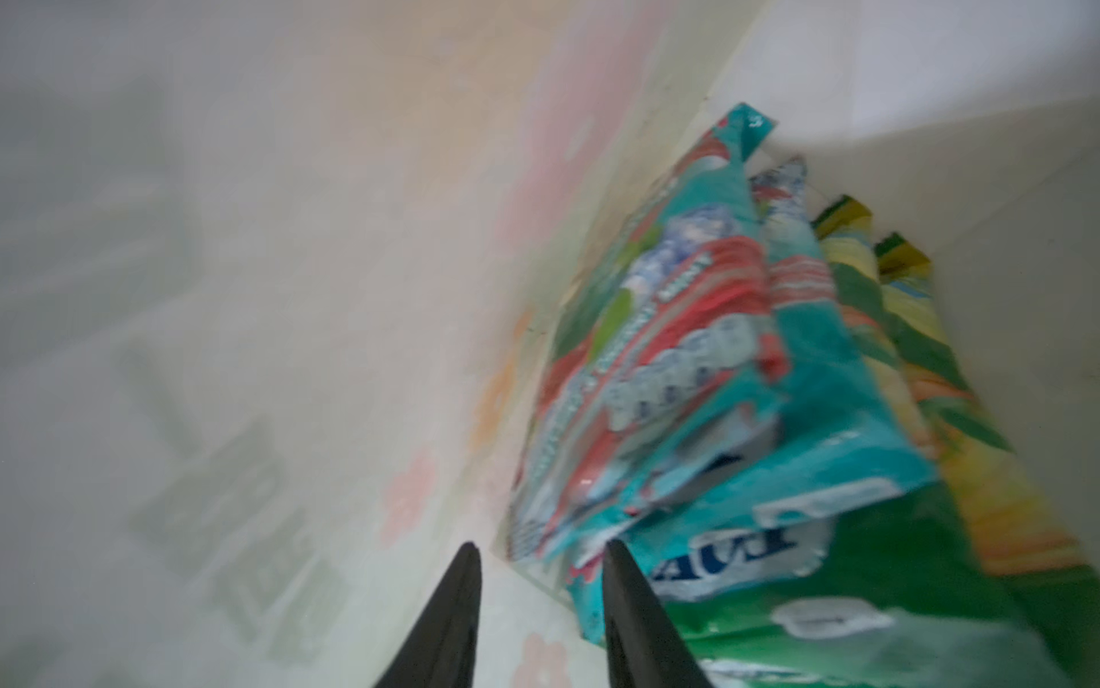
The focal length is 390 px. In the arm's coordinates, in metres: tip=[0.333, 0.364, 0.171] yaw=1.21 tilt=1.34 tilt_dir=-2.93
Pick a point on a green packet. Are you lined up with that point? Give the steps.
Green packet: pixel (834, 624)
Spot straight below the gripper: (671, 563)
Gap right in the picture ≈ 0.033 m
Gap up in the picture ≈ -0.011 m
Picture right, in the arm's axes = (cos(yaw), sin(yaw)) = (cos(1.21), sin(1.21)) = (0.353, 0.936)
Picture up, in the arm's axes = (-sin(yaw), cos(yaw)) = (-0.936, 0.353)
Move = gap right · picture right + gap up · picture up = 0.033 · (0.353, 0.936) + (-0.011) · (-0.936, 0.353) = (0.022, 0.027) m
Goal = tip + move = (0.333, 0.364) + (0.022, 0.027) = (0.355, 0.391) m
Length of the move = √(0.022² + 0.027²) = 0.035 m
Lined up (within 0.02 m)? 0.035 ≥ 0.02, so no
